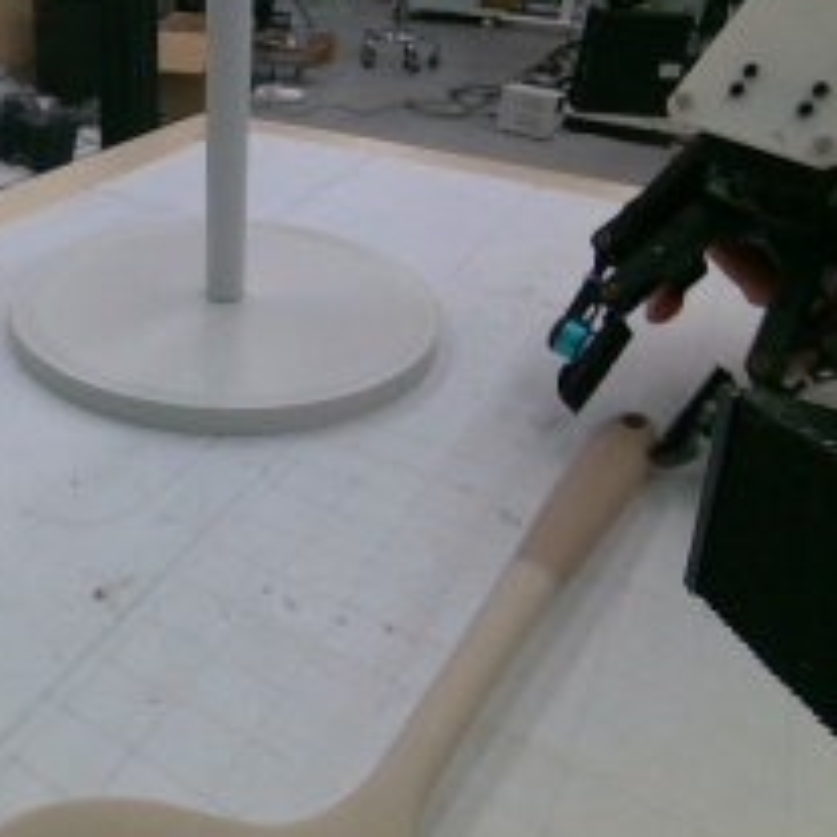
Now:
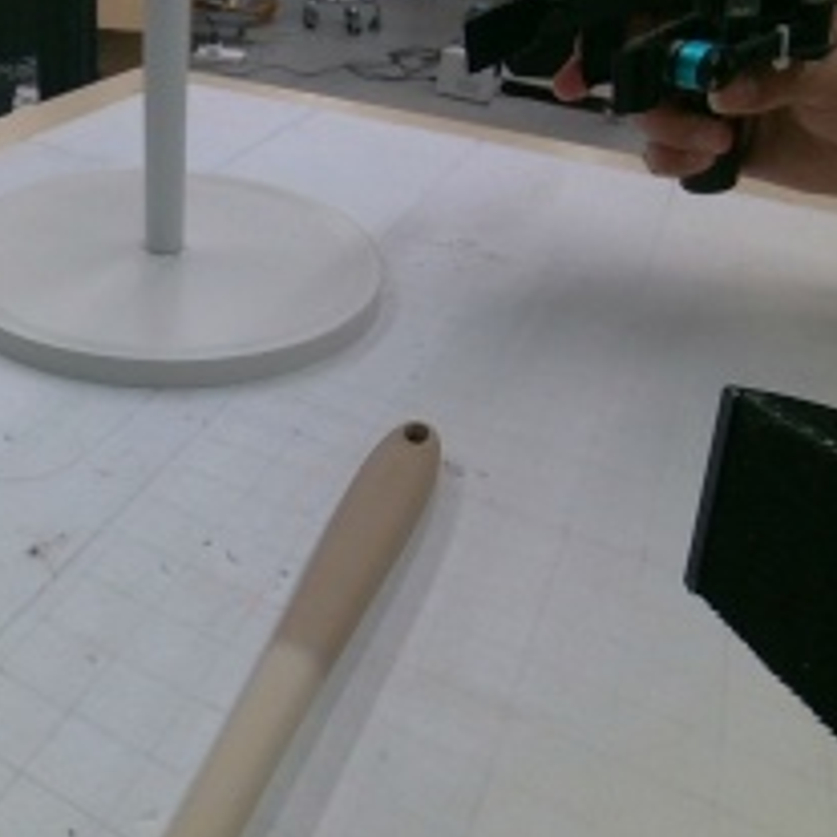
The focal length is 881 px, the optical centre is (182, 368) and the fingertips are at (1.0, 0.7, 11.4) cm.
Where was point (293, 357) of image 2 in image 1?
[352, 406]
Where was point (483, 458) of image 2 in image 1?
[538, 509]
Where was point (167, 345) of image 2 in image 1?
[228, 393]
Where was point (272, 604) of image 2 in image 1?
[330, 651]
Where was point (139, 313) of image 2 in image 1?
[201, 361]
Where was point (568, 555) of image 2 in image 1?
[626, 609]
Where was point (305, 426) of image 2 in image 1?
[362, 475]
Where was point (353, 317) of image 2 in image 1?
[411, 365]
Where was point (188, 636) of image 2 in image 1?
[247, 681]
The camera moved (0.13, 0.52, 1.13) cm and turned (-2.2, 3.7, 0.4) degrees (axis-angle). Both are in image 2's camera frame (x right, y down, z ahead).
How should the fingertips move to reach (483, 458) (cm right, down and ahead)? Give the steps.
Match in image 1: (538, 509)
Lens distortion: small
Without the rotation = (538, 509) rotated by (2.2, -3.7, -0.4) degrees = (473, 469)
Shift in y = 469 − 458 = 11 px
Pixels from centre = 469 − 368 = 101 px
Depth = (focal length × move down − pixels from centre × move ahead) ÷ shift = (881 × 0.52 − 101 × 1.13) ÷ 11 = (458.12 − 114.13) ÷ 11 = 343.99 ÷ 11 = 31.3 cm
Right of the camera = (x − centre x) × depth ÷ focal length = (483 − 182) × 31.3 ÷ 881 = 10.7 cm
Down from the camera = (y − centre y) × depth ÷ focal length = (458 − 368) × 31.3 ÷ 881 = 3.2 cm
From the fingertips = (right, down, depth) − fingertips = (10.7, 3.2, 31.3) − (1.0, 0.7, 11.4) = (9.7, 2.5, 19.9) cm
Between the fingers? no
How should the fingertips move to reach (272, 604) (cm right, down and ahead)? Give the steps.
Match in image 1: (330, 651)
Lens distortion: small
Without the rotation = (330, 651) rotated by (2.2, -3.7, -0.4) degrees = (273, 611)
Shift in y = 611 − 604 = 7 px, too small to triangulate
Depth by eye ≈ 25.2 cm
Right of the camera = (x − centre x) × depth ÷ focal length = (272 − 182) × 25.2 ÷ 881 = 2.6 cm
Down from the camera = (y − centre y) × depth ÷ focal length = (604 − 368) × 25.2 ÷ 881 = 6.8 cm
From the fingertips = (right, down, depth) − fingertips = (2.6, 6.8, 25.2) − (1.0, 0.7, 11.4) = (1.6, 6.1, 13.8) cm
Between the fingers? no
